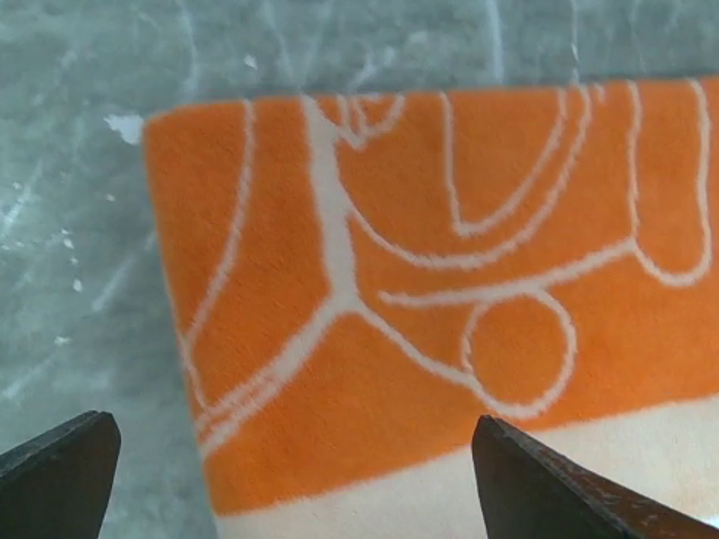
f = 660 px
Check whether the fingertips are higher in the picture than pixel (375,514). Yes.
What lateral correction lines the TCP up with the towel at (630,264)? 12.2 cm right.
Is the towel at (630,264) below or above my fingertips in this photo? Above.
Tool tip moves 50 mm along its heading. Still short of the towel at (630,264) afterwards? Yes.
